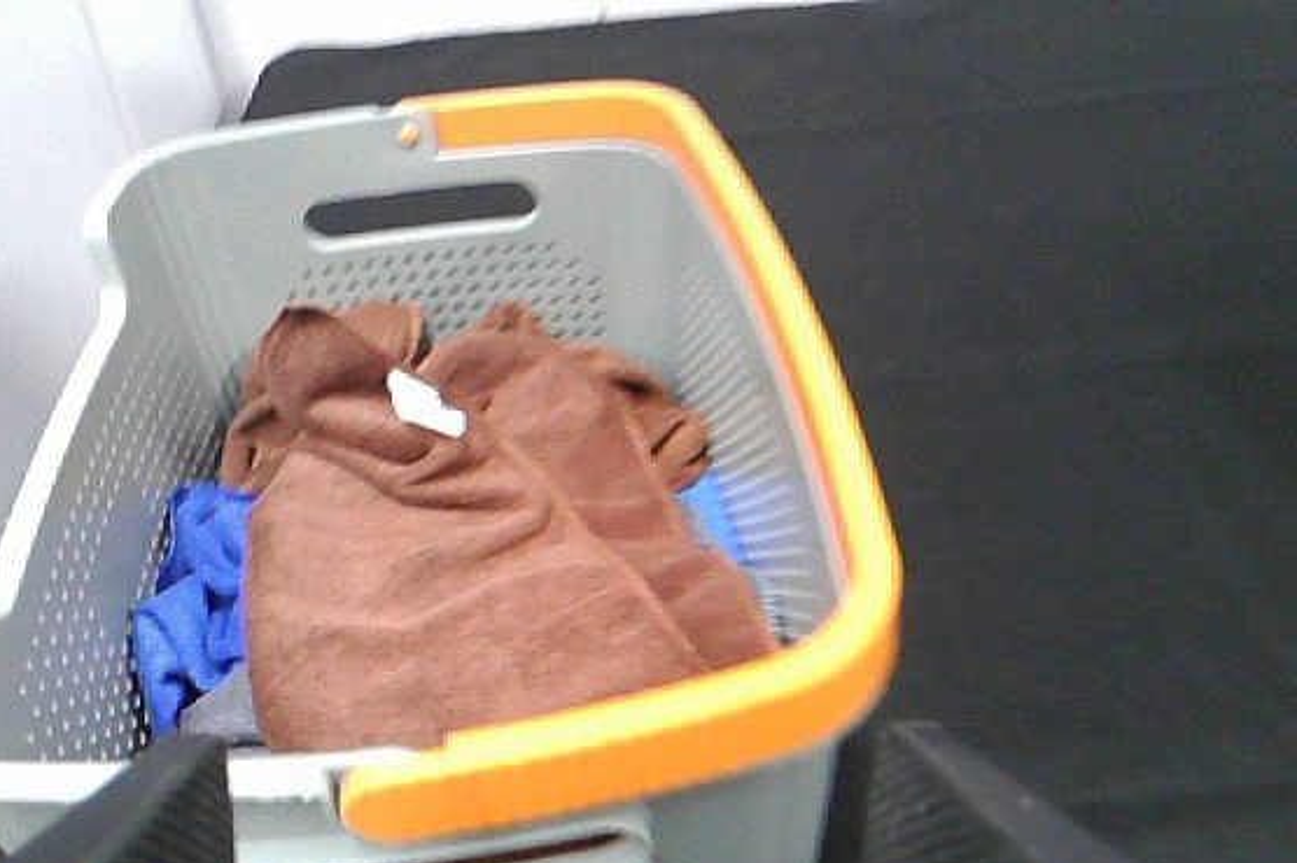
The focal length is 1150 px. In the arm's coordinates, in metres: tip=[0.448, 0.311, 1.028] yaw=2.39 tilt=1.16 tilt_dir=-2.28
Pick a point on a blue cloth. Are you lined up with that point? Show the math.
Blue cloth: at (190, 595)
Going straight down, the gripper lands: below the image
Gap right in the image ~ -0.161 m
Gap up in the image ~ 0.246 m
Image right, in the arm's axes = (cos(yaw), sin(yaw)) = (cos(2.39), sin(2.39)) = (-0.731, 0.683)
Image up, in the arm's axes = (-sin(yaw), cos(yaw)) = (-0.683, -0.731)
Move = gap right * image right + gap up * image up = -0.161 * (-0.731, 0.683) + 0.246 * (-0.683, -0.731) = (-0.050, -0.290) m
Target = tip + move = (0.448, 0.311) + (-0.050, -0.290) = (0.398, 0.021) m
Length of the move = sqrt((-0.050)**2 + (-0.290)**2) = 0.294 m
Lined up (within 0.02 m)? 0.294 >= 0.02, so no
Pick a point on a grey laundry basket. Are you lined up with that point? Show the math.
Grey laundry basket: at (738, 327)
Going straight down, the gripper lands: below the image
Gap right in the image ~ 0.064 m
Gap up in the image ~ 0.299 m
Image right, in the arm's axes = (cos(yaw), sin(yaw)) = (cos(2.39), sin(2.39)) = (-0.731, 0.683)
Image up, in the arm's axes = (-sin(yaw), cos(yaw)) = (-0.683, -0.731)
Move = gap right * image right + gap up * image up = 0.064 * (-0.731, 0.683) + 0.299 * (-0.683, -0.731) = (-0.251, -0.175) m
Target = tip + move = (0.448, 0.311) + (-0.251, -0.175) = (0.197, 0.136) m
Length of the move = sqrt((-0.251)**2 + (-0.175)**2) = 0.306 m
Lined up (within 0.02 m)? 0.306 >= 0.02, so no
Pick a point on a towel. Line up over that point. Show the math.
Towel: at (481, 549)
Going straight down, the gripper lands: below the image
Gap right in the image ~ -0.042 m
Gap up in the image ~ 0.255 m
Image right, in the arm's axes = (cos(yaw), sin(yaw)) = (cos(2.39), sin(2.39)) = (-0.731, 0.683)
Image up, in the arm's axes = (-sin(yaw), cos(yaw)) = (-0.683, -0.731)
Move = gap right * image right + gap up * image up = -0.042 * (-0.731, 0.683) + 0.255 * (-0.683, -0.731) = (-0.143, -0.215) m
Target = tip + move = (0.448, 0.311) + (-0.143, -0.215) = (0.305, 0.096) m
Length of the move = sqrt((-0.143)**2 + (-0.215)**2) = 0.258 m
Lined up before moving (within 0.02 m)? 0.258 >= 0.02, so no
